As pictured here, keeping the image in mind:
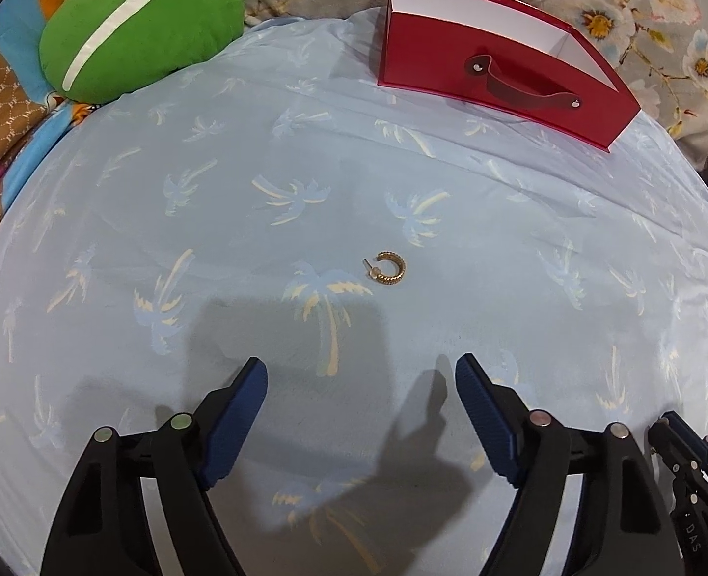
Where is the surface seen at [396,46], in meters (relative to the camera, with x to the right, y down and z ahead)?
(0.041, -0.235, 0.224)

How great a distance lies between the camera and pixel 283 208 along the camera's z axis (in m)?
0.171

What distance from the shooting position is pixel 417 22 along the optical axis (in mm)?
194

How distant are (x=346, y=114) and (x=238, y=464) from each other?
10.08 inches

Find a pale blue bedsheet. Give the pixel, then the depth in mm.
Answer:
(458,179), 194 mm

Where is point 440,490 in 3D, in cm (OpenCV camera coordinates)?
(3.6, 8.6, 10.3)

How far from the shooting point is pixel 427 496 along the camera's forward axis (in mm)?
102

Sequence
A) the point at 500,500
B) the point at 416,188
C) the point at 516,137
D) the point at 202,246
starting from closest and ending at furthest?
the point at 500,500
the point at 202,246
the point at 416,188
the point at 516,137

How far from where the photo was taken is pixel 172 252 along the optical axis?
151mm

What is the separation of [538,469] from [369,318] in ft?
0.328

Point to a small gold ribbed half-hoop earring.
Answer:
[390, 269]

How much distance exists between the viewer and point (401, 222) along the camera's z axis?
0.558 ft

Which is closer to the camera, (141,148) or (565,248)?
(565,248)

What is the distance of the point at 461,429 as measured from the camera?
0.117 m

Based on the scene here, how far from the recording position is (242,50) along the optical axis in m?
0.308

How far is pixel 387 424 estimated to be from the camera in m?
0.117

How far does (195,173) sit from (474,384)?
0.212 metres

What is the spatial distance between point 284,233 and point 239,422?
0.345 feet

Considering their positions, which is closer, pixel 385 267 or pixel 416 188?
pixel 385 267
